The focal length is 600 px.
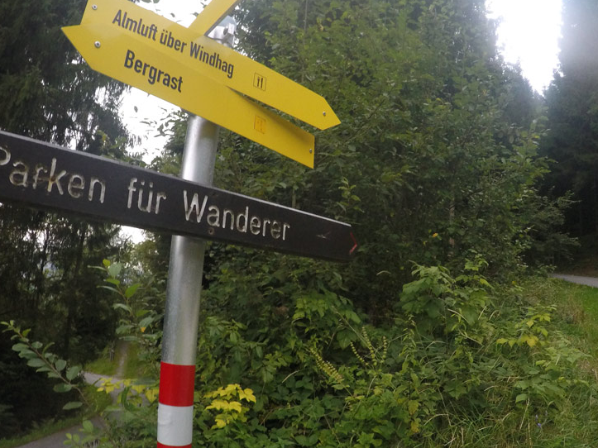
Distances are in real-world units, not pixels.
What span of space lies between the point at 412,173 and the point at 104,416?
2.75 metres

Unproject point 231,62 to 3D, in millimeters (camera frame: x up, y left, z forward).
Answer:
(574, 238, 2133)

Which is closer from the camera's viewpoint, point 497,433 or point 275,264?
point 497,433

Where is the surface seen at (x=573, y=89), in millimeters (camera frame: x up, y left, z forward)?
(6483, -13249, 28127)

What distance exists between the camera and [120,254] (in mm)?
8674

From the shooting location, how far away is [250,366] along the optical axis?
3.48 meters

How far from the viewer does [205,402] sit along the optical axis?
3.07m

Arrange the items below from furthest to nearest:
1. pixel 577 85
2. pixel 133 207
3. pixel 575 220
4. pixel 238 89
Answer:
pixel 575 220 → pixel 577 85 → pixel 238 89 → pixel 133 207

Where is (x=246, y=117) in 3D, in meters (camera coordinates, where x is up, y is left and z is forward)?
(0.38, 0.19, 2.15)

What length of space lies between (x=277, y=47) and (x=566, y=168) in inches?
1148

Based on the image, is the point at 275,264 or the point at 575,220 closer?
the point at 275,264

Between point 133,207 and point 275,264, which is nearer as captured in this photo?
point 133,207

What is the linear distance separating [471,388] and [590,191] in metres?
31.2

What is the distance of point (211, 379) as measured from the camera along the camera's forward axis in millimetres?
3319

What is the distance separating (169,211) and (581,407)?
314cm

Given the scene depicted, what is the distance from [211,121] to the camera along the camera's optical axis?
6.81 ft

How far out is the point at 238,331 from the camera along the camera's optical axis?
11.5 feet

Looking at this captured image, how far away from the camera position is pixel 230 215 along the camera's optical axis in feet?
6.52

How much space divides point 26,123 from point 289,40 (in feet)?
20.2

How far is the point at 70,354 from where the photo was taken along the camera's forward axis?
13.0m

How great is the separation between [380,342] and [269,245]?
1.83 m

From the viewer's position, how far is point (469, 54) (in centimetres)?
625

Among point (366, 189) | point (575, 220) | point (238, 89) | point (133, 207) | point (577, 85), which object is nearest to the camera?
point (133, 207)
